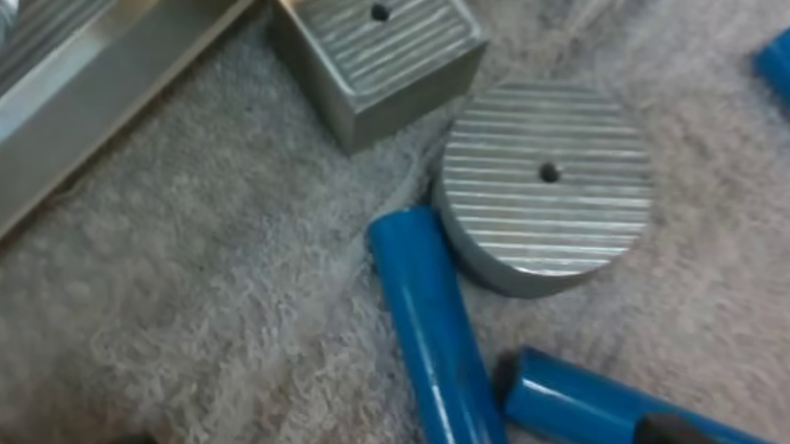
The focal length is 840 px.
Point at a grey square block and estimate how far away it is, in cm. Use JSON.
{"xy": [380, 43], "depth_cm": 20.5}
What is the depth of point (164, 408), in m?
0.204
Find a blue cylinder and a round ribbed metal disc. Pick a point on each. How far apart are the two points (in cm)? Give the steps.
Blue cylinder: pixel (463, 427), depth: about 19.0 cm
Round ribbed metal disc: pixel (544, 194), depth: about 19.5 cm
Difference in the image plane: about 5.6 cm
Depth difference = 19.5 - 19.0 = 0.5 cm
Total distance = sqrt(difference in the image plane^2 + depth difference^2) = sqrt(5.6^2 + 0.5^2) = 5.6 cm
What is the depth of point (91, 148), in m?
0.201
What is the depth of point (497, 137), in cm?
19.9
